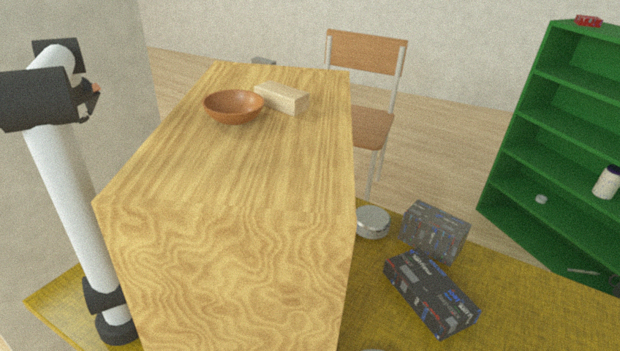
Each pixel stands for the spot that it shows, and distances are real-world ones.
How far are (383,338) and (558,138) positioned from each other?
5.627 ft

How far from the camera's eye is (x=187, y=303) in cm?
47.4

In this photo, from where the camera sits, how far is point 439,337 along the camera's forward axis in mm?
640

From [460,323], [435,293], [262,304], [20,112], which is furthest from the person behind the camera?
[435,293]

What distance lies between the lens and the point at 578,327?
0.681 m

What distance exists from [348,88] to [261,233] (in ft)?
1.241

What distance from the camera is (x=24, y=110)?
36.3 centimetres

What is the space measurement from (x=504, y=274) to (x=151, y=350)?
0.672 meters

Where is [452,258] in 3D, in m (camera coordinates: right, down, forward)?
(0.291, 0.170, 0.769)

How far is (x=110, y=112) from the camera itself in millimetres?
1089

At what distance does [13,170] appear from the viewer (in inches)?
35.97

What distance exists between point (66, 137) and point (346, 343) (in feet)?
1.674

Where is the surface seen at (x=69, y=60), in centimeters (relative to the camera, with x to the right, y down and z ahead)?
(-36.4, -17.5, 56.9)

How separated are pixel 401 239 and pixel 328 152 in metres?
0.423

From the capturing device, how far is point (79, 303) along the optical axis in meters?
0.666

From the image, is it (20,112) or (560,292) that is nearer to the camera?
(20,112)

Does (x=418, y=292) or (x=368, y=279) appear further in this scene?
(x=368, y=279)

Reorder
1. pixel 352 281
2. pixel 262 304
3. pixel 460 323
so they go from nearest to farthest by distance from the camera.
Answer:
pixel 262 304 → pixel 460 323 → pixel 352 281

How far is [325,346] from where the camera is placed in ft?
1.663

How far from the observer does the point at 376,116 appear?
6.628 feet

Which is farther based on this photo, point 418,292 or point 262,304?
point 418,292

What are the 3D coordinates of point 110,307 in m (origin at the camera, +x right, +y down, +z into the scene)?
(-0.300, 0.198, 0.564)

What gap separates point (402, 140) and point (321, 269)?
8.097 feet
